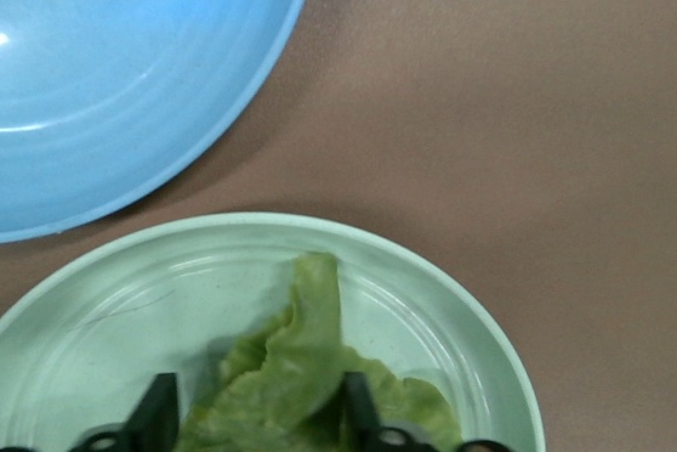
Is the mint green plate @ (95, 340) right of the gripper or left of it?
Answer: left
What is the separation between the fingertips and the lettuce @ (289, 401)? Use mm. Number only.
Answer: 20
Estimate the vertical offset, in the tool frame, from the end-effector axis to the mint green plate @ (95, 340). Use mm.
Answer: 18 up
